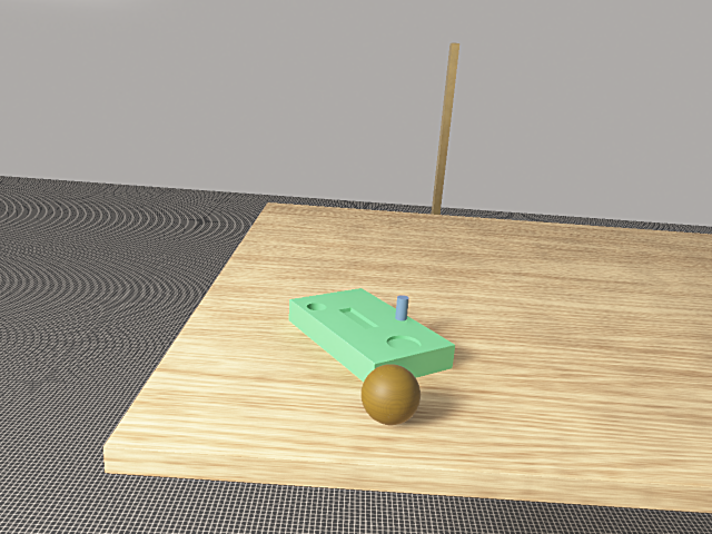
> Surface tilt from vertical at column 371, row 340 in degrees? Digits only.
90
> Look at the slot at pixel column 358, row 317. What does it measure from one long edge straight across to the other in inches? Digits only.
0.7
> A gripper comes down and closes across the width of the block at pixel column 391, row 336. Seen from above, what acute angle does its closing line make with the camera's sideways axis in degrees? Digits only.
34
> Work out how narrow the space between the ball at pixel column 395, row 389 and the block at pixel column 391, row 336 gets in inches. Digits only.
1.2
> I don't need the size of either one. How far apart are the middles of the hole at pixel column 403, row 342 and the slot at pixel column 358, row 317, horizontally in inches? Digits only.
3.2
